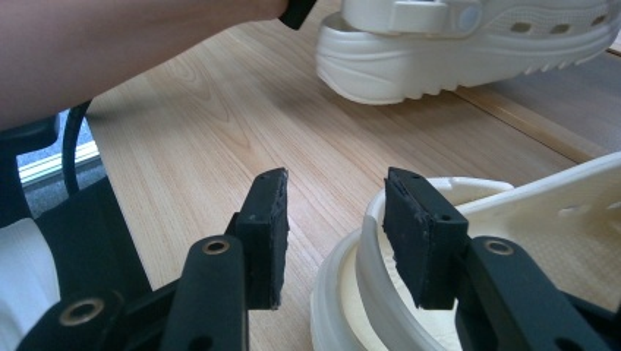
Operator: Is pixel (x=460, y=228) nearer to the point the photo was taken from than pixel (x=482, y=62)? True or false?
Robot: true
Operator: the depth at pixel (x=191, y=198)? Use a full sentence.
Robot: The estimated depth of pixel (x=191, y=198) from the camera is 22.4 cm.
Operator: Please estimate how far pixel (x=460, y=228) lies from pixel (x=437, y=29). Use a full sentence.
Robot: The distance from pixel (x=460, y=228) to pixel (x=437, y=29) is 18.7 cm.
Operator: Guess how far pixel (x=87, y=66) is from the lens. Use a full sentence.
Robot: The depth of pixel (x=87, y=66) is 22.8 cm.
